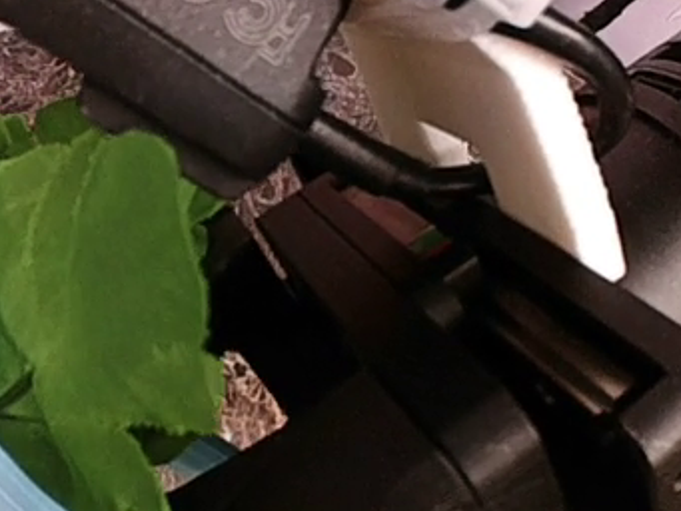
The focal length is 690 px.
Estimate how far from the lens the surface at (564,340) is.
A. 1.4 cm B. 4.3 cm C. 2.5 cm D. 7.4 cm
D.
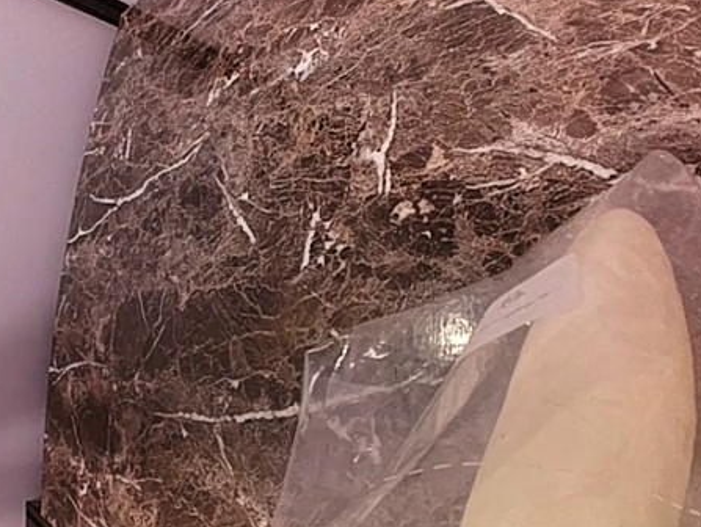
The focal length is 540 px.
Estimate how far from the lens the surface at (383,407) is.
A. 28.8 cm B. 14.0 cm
A.
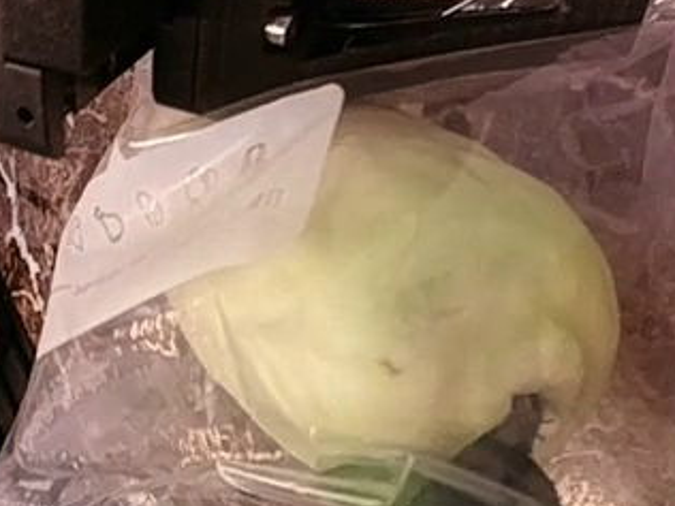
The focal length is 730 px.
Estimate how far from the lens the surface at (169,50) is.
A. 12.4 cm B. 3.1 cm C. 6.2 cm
A.
